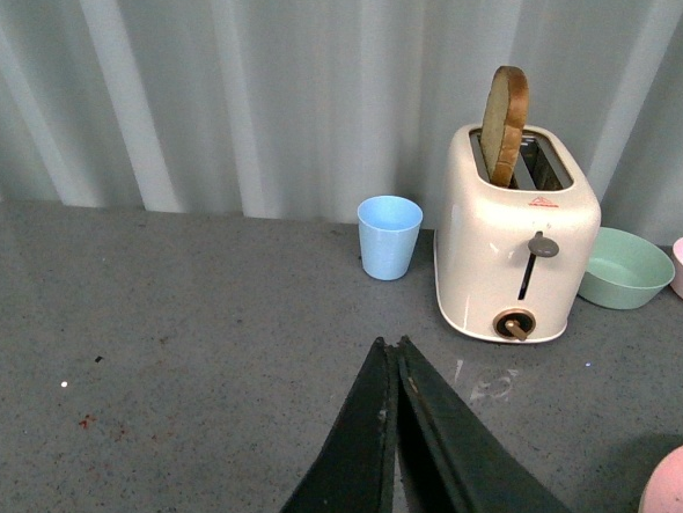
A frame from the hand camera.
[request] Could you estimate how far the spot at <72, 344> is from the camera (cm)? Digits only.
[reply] 48.5
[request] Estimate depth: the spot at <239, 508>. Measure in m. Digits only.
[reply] 0.347
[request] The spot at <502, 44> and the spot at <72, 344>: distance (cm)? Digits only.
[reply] 56.9
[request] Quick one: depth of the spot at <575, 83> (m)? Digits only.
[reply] 0.549
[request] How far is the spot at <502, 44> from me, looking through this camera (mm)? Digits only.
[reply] 509
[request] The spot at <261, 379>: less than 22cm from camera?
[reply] no
